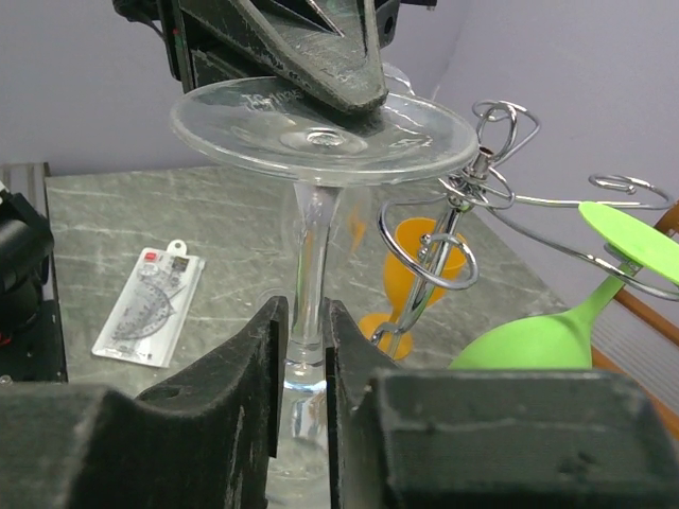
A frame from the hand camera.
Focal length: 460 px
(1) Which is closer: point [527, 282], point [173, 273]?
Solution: point [173, 273]
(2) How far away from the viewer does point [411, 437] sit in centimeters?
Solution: ~3.2cm
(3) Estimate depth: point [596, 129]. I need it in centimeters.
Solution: ~68.5cm
